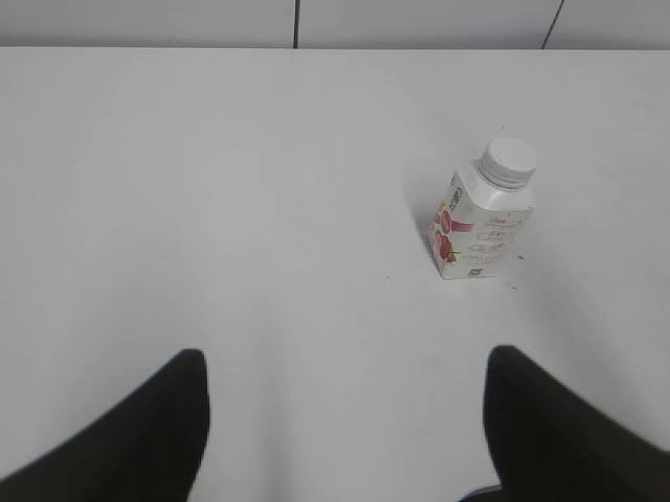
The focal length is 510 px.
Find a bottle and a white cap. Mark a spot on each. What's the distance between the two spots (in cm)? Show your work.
Bottle: pixel (485, 208), depth ≈ 36.2 cm
White cap: pixel (508, 161), depth ≈ 34.8 cm
Difference in the image plane ≈ 3.3 cm
Depth difference = 36.2 − 34.8 = 1.4 cm
Total distance = √(difference in the image plane² + depth difference²) = √(3.3² + 1.4²) = 3.6 cm
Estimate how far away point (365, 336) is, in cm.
39.5
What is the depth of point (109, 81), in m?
0.603
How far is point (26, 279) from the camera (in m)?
0.409
